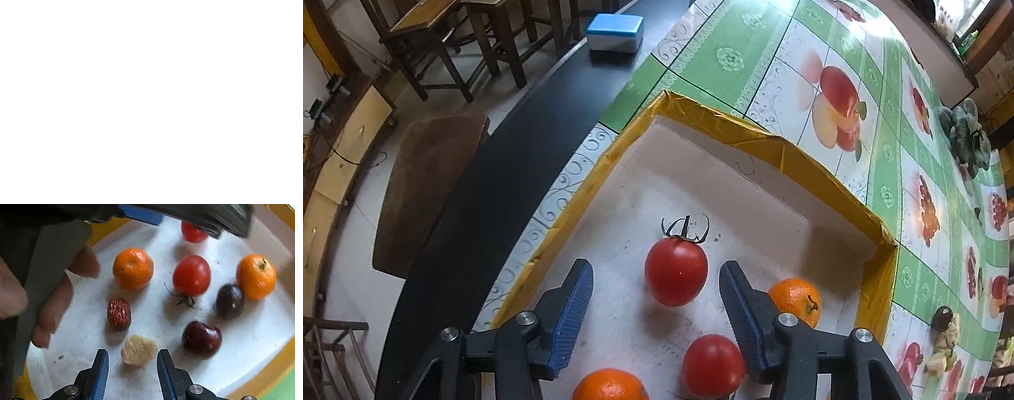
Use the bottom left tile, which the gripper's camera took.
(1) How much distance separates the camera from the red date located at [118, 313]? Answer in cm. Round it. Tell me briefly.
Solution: 15 centimetres from the camera.
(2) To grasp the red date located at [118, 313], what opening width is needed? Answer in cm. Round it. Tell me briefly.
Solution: My estimate is 2 centimetres.
